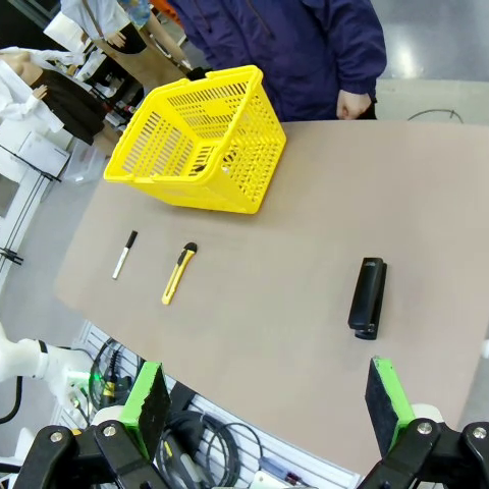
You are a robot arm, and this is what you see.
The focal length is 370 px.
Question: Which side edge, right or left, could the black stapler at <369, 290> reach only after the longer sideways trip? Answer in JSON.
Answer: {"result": "left"}

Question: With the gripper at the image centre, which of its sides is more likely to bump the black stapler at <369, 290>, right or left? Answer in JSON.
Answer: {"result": "right"}

